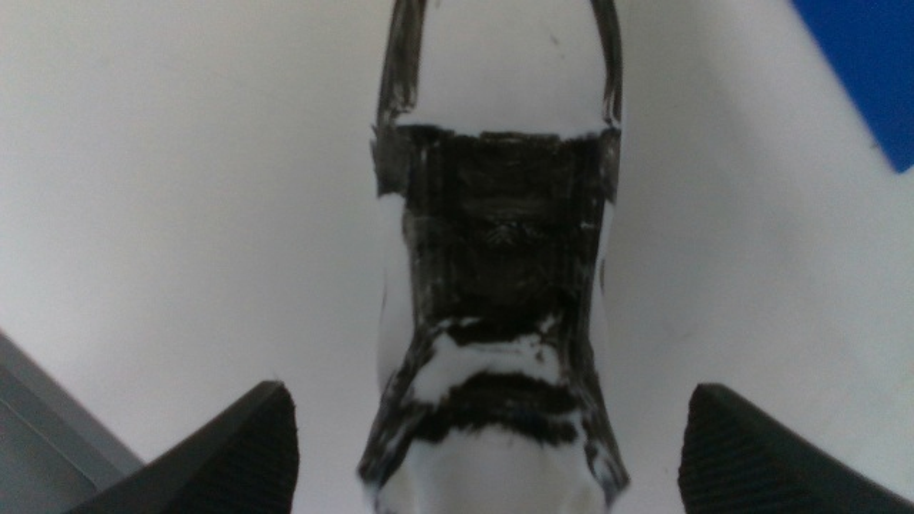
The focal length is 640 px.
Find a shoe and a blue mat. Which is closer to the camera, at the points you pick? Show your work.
Shoe: at (491, 271), depth ≈ 10.7 cm
Blue mat: at (864, 64), depth ≈ 14.7 cm
Compare the depths: 10.7 < 14.7
Closer: shoe
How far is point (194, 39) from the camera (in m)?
0.146
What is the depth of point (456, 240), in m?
0.108
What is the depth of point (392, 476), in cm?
10.0
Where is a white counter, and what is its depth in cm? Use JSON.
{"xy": [187, 214], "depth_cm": 15.5}
